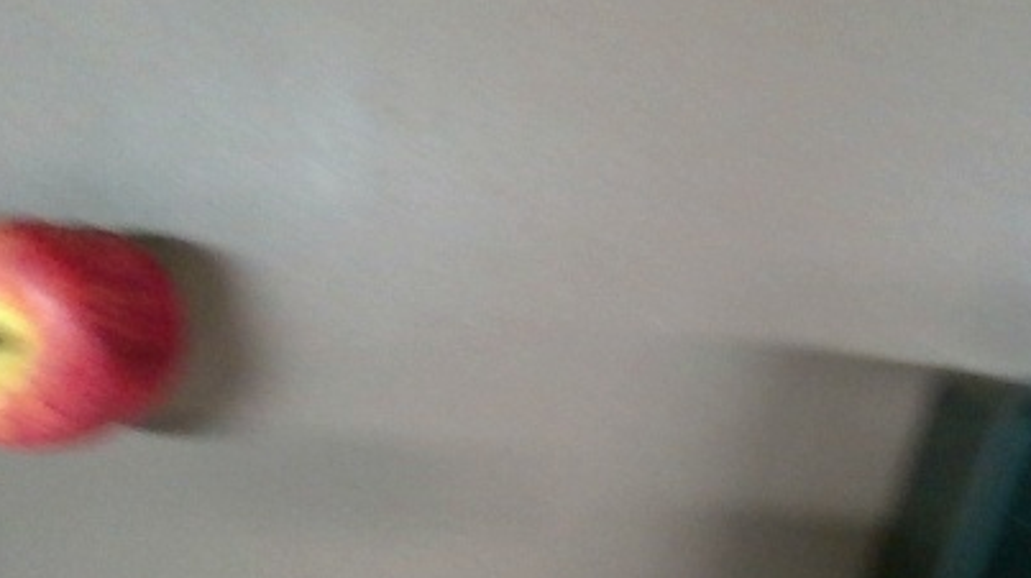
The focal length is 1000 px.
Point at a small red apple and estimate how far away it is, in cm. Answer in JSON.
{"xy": [34, 336], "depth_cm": 27.5}
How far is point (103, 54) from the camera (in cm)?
32.5
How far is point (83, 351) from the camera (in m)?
0.279
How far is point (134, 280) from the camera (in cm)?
30.1
